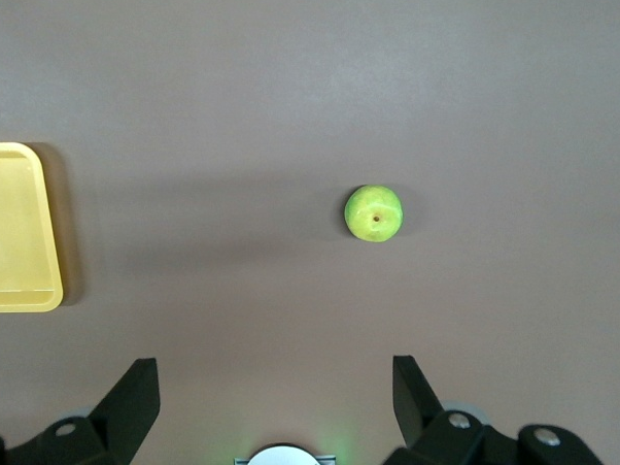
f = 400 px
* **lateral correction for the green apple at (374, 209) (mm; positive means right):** 114
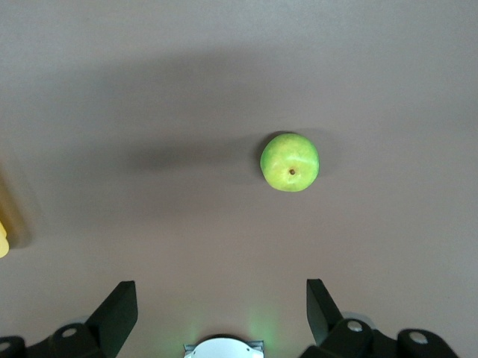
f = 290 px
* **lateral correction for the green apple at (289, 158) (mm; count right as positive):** 77
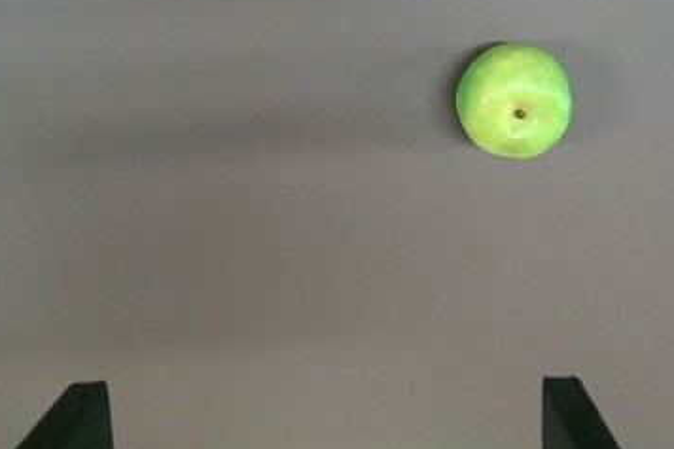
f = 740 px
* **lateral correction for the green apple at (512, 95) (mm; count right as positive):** 108
